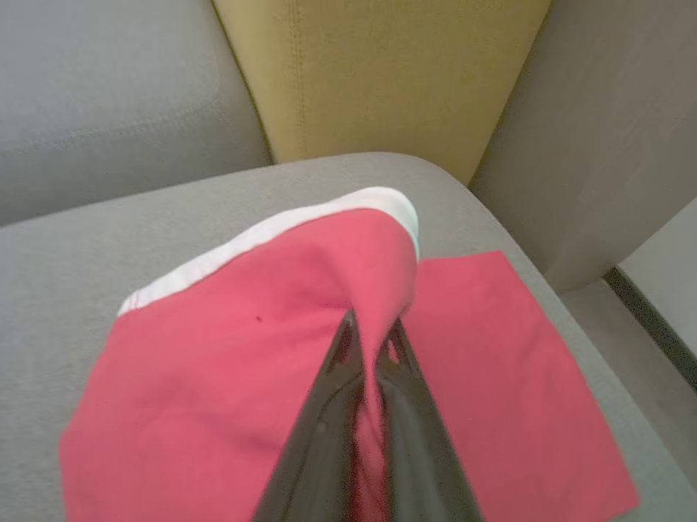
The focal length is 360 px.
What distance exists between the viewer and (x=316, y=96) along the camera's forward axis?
38.3 centimetres

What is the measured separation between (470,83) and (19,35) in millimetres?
545

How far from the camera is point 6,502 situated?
15.5 centimetres

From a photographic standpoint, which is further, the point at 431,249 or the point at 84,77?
the point at 84,77

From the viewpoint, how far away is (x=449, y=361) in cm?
19.0

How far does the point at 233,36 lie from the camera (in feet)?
1.616

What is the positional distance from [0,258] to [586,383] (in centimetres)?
38.4

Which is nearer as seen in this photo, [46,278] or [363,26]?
[46,278]

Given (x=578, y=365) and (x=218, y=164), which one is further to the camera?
(x=218, y=164)

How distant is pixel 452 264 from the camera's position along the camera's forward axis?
0.249 metres

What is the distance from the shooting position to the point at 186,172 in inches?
17.36

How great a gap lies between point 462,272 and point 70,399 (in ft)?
0.788

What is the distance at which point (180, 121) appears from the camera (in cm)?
42.1

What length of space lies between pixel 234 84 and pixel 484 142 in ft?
1.120

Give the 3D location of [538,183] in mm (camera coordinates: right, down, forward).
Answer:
(261, -106, 489)

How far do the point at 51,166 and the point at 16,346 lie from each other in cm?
26.5

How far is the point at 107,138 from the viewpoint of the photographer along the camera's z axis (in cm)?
39.5

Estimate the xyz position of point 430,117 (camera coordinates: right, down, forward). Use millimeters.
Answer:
(99, -172, 437)

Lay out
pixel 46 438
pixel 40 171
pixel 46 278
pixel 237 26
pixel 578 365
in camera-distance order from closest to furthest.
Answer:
pixel 46 438, pixel 578 365, pixel 46 278, pixel 40 171, pixel 237 26

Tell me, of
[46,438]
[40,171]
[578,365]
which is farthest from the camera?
[40,171]

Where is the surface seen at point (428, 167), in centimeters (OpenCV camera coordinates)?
(8.0, -9.3, 35.9)

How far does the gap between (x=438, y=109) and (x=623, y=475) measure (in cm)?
39.4

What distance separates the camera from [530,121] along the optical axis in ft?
1.544
